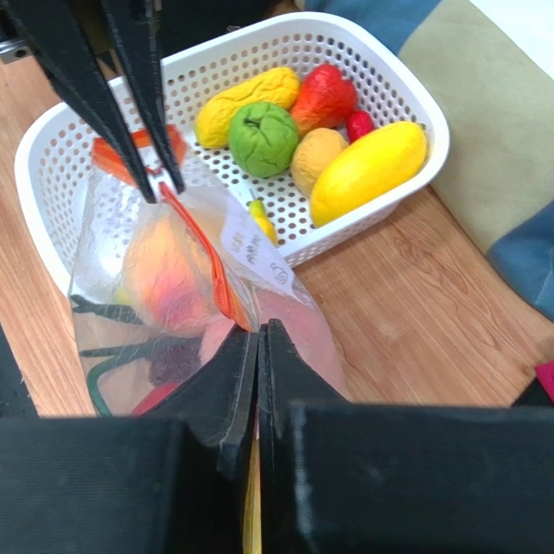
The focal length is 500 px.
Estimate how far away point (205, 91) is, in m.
0.51
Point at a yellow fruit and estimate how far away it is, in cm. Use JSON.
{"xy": [275, 85], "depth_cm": 50.2}
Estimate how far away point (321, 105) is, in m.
0.49
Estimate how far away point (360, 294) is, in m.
0.46
